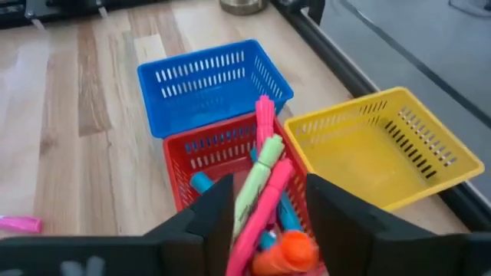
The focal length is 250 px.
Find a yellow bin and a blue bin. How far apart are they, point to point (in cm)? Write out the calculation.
Yellow bin: at (374, 142), depth ~ 29.7 cm
Blue bin: at (203, 85), depth ~ 33.9 cm
Offset across the image ~ 22.5 cm
Depth offset = 33.9 - 29.7 = 4.2 cm
Straight-line distance = sqrt(offset across the image**2 + depth offset**2) = sqrt(22.5**2 + 4.2**2) = 22.9 cm
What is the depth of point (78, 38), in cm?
41.5
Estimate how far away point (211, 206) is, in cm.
7.4
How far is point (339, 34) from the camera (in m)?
1.903
